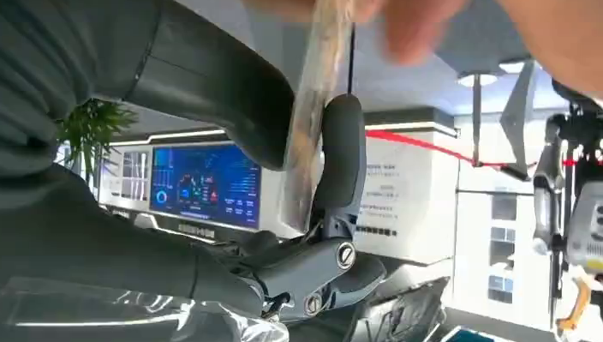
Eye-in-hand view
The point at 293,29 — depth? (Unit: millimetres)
1062 millimetres

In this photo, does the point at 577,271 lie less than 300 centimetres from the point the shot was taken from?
yes

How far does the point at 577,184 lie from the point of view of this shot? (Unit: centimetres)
143.9 centimetres

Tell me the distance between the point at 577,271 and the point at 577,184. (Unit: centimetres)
33.9 centimetres

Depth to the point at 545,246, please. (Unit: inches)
63.2 inches

